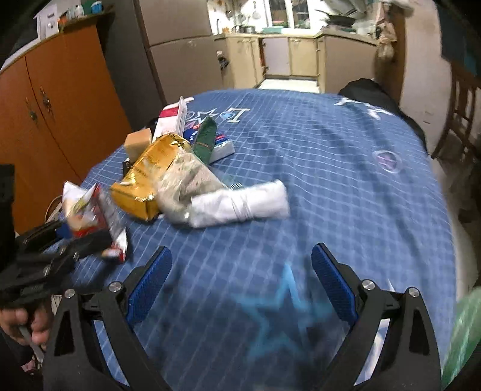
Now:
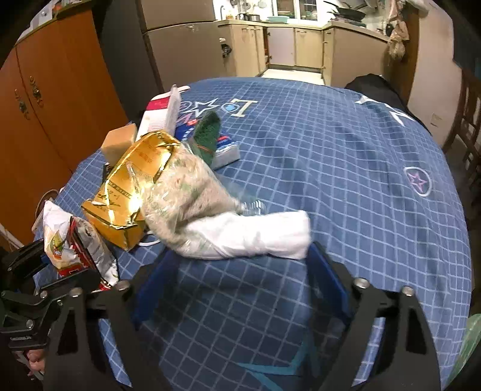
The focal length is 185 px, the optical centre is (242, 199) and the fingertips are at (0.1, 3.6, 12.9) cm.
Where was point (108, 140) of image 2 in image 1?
[129, 140]
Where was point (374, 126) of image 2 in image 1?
[349, 121]
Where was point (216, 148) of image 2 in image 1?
[215, 144]
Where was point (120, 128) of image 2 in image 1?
[137, 132]
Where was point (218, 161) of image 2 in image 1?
[217, 155]
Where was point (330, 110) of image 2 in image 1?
[310, 112]
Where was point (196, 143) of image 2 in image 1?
[198, 141]
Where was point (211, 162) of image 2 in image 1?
[210, 155]
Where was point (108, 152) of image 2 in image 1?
[129, 149]
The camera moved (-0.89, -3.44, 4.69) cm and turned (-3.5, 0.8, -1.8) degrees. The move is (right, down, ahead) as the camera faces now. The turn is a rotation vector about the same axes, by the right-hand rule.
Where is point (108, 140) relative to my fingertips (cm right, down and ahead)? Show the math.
Match in image 1: (129, 140)
Lens distortion: too large to triangulate
Depth ≈ 15.9 cm
Right of the camera ≈ -15.0 cm
Down from the camera ≈ -6.6 cm
Offset = (right, down, depth) − fingertips = (-15.0, -6.6, 15.9) − (0.1, 3.6, 12.9) = (-15.1, -10.2, 3.0) cm
If I closed now, would that point be between the fingertips? no
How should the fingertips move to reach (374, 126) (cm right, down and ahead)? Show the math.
Match in image 1: (349, 121)
Lens distortion: too large to triangulate
Depth ≈ 19.5 cm
Right of the camera ≈ 18.5 cm
Down from the camera ≈ -10.3 cm
Offset = (right, down, depth) − fingertips = (18.5, -10.3, 19.5) − (0.1, 3.6, 12.9) = (18.4, -13.9, 6.6) cm
If I closed now, would that point be between the fingertips? no
